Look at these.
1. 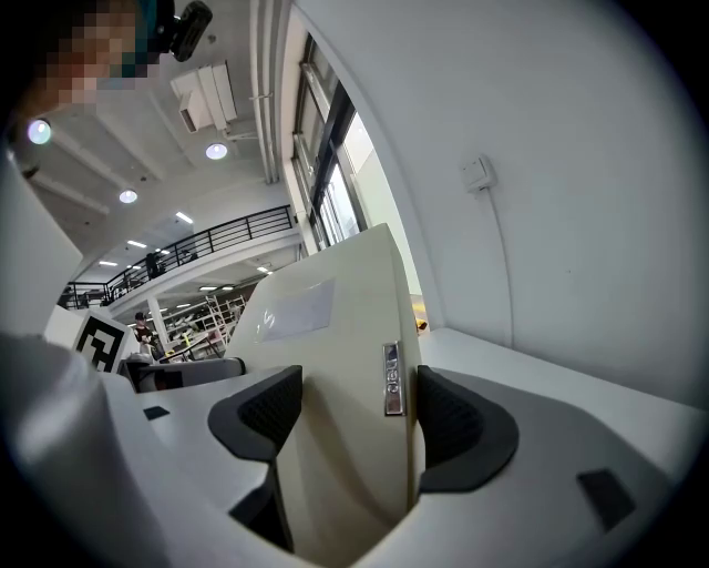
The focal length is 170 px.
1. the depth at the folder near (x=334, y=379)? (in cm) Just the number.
8.7
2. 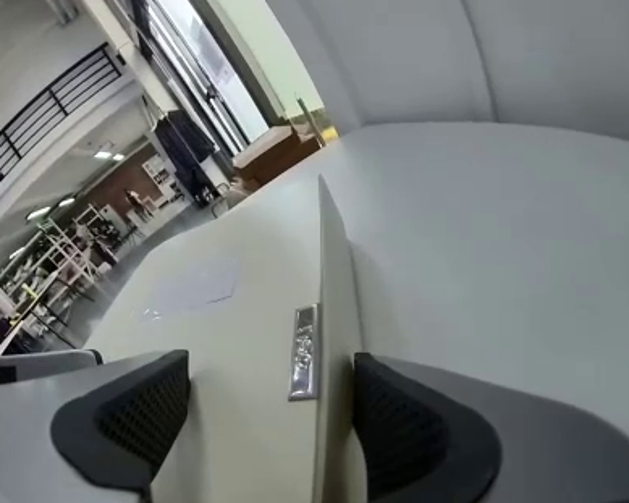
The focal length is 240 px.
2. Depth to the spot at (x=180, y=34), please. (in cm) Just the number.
135.0
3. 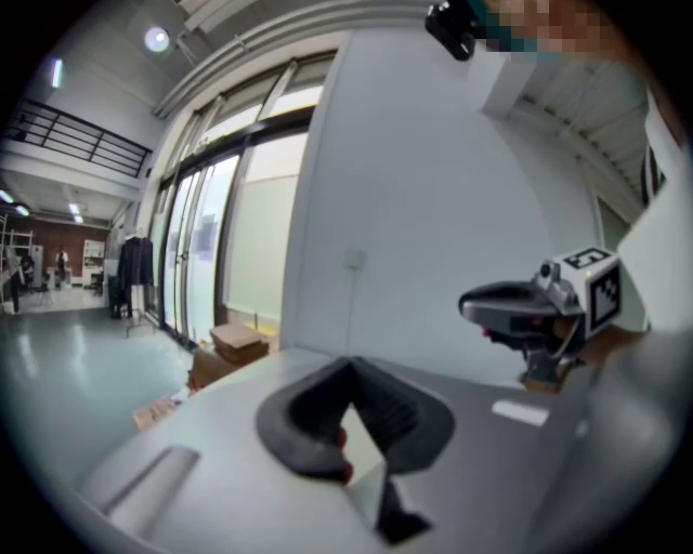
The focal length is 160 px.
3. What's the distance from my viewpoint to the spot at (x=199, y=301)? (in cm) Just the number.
143.7
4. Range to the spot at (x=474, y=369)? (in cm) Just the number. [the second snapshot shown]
12.0
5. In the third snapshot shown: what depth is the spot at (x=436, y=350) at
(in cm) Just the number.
68.4
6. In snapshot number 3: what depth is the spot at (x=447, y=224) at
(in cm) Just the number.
68.9
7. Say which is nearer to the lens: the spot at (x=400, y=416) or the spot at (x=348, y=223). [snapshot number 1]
spot at (x=400, y=416)
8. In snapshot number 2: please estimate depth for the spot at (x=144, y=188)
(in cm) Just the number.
428.8
